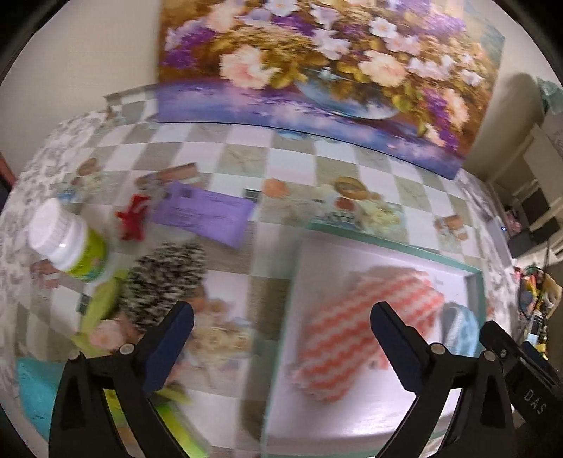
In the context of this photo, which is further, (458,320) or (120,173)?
(120,173)

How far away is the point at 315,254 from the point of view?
8.91 inches

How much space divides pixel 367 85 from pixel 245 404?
0.430 m

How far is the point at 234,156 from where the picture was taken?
0.277 m

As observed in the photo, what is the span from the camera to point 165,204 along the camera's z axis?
218 mm

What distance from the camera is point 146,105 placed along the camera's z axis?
30.3 cm

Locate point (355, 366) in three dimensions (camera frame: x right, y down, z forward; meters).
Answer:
(0.068, 0.113, 0.165)

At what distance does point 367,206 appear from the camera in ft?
0.884

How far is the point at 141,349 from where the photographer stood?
0.063 metres

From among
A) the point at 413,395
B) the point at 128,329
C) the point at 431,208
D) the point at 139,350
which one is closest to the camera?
the point at 139,350

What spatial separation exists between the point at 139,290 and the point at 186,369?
0.282ft

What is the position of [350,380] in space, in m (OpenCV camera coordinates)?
(0.063, 0.125, 0.160)

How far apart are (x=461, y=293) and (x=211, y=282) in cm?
34.0

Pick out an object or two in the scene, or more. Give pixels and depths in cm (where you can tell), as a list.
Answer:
- teal-rimmed tray (396, 246): 22.1 cm
- mask (461, 327)

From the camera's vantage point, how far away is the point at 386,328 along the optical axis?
3.50 inches

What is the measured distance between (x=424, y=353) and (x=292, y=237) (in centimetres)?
18.5

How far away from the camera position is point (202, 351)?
0.572 feet

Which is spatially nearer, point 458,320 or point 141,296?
point 141,296
